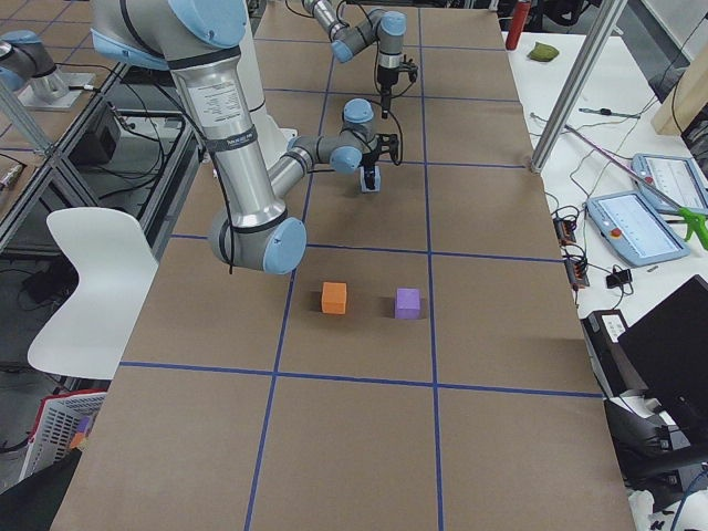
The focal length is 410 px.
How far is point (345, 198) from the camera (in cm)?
135.2
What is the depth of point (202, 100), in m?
0.648
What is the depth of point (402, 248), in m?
1.240
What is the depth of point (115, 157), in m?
2.500
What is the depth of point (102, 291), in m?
1.617
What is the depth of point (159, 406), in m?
0.970
